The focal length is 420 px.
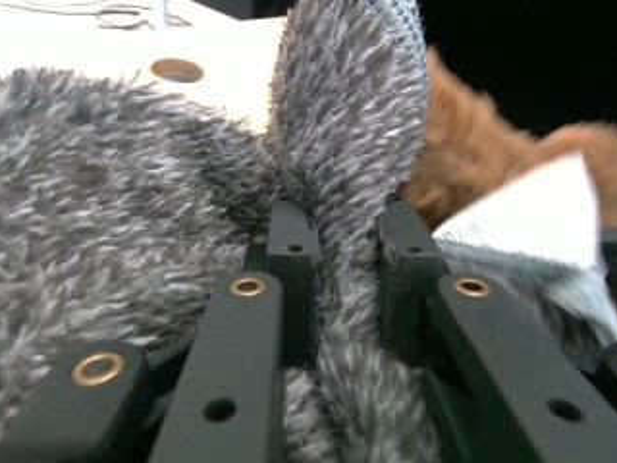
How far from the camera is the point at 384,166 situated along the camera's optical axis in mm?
100

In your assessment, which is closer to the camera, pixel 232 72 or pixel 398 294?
pixel 398 294

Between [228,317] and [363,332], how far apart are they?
0.034 m

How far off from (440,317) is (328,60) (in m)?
0.065

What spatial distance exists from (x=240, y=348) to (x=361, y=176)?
0.053 m

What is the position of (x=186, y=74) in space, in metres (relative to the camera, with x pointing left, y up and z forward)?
(0.111, 0.142, 0.379)

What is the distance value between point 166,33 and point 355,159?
410 millimetres

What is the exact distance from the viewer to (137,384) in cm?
6.0

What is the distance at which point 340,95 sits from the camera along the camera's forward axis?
10.0 cm

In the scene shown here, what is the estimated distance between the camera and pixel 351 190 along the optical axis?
0.100 m

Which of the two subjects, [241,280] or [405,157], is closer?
[241,280]

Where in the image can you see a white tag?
(542, 218)

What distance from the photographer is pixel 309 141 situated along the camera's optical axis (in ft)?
0.334

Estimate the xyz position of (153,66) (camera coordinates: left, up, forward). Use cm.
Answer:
(14.0, 14.9, 37.8)

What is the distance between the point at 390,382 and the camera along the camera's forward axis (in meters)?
0.087

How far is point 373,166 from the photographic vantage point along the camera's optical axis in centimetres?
10.0

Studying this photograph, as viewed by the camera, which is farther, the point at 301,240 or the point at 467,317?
the point at 301,240

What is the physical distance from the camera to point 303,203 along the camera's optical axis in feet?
0.352
